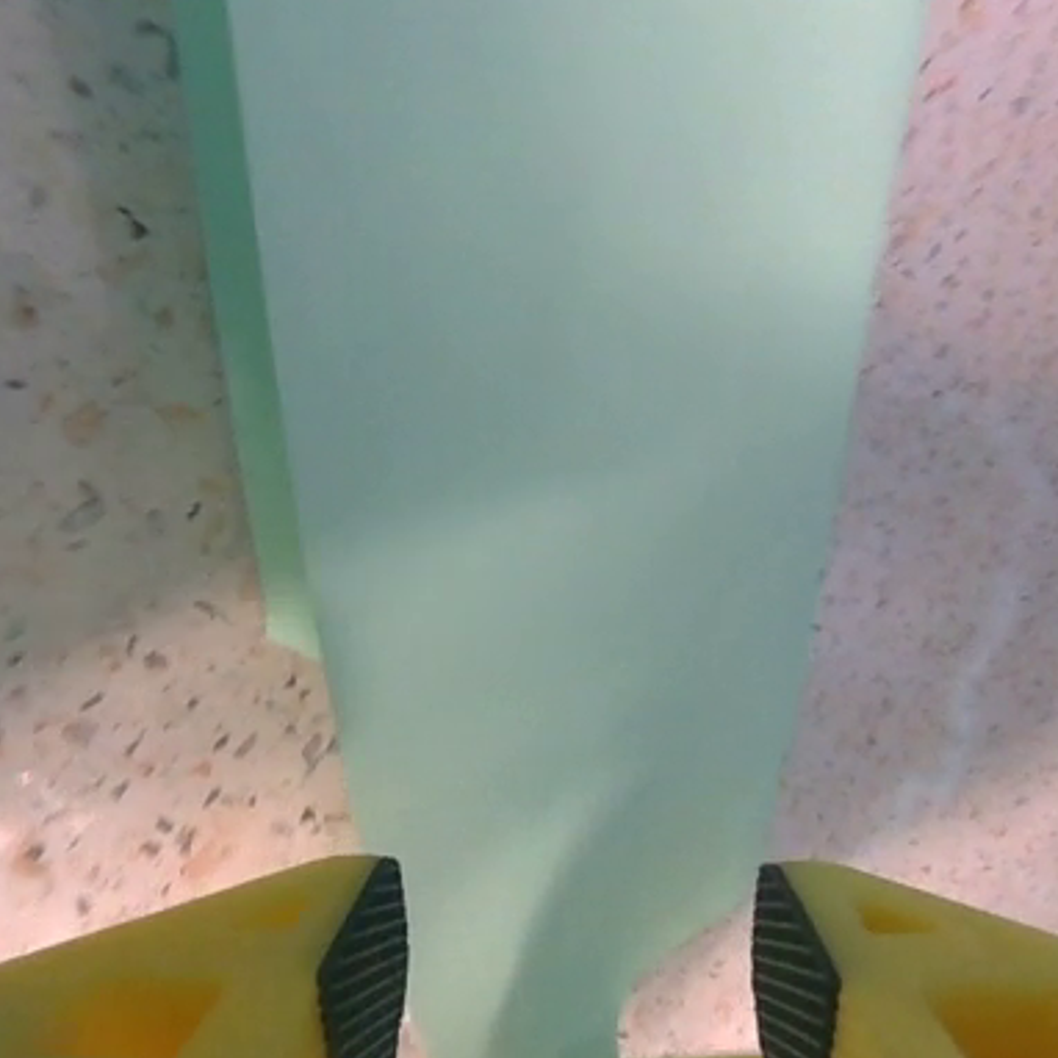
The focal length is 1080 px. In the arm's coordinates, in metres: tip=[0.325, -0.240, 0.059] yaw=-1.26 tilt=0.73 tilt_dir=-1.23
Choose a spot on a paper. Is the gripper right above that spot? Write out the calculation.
Paper: at (574, 98)
Going straight down, the gripper lands at: (301, 665)
Offset right in the picture ≈ 0.041 m
Offset up in the picture ≈ 0.060 m
Picture right, in the arm's axes = (cos(yaw), sin(yaw)) = (cos(-1.26), sin(-1.26)) = (0.306, -0.952)
Picture up, in the arm's axes = (-sin(yaw), cos(yaw)) = (0.952, 0.306)
Move = offset right * picture right + offset up * picture up = 0.041 * (0.306, -0.952) + 0.060 * (0.952, 0.306) = (0.070, -0.021) m
New position = tip + move = (0.325, -0.240) + (0.070, -0.021) = (0.395, -0.261) m
Length of the move = sqrt(0.070^2 + (-0.021)^2) = 0.073 m
Lined up (within 0.02 m)? 0.073 >= 0.02, so no
